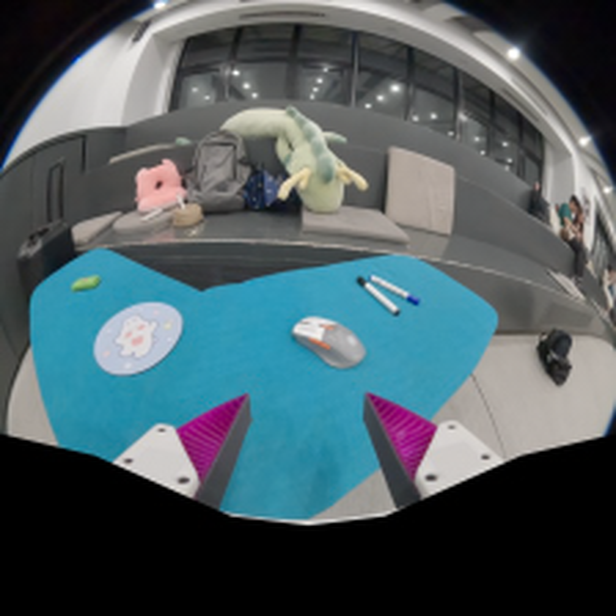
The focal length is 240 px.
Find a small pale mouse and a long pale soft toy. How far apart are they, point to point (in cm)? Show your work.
Small pale mouse: at (336, 345), depth ≈ 36.2 cm
Long pale soft toy: at (320, 177), depth ≈ 90.0 cm
Gap in the image plane ≈ 59.8 cm
Depth gap = 90.0 − 36.2 = 53.8 cm
Distance = √(gap in the image plane² + depth gap²) = √(59.8² + 53.8²) = 80.4 cm
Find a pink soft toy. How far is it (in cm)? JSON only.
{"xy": [158, 188], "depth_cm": 103.0}
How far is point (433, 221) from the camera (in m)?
1.236
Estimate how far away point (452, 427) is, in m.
0.095
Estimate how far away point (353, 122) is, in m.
1.413
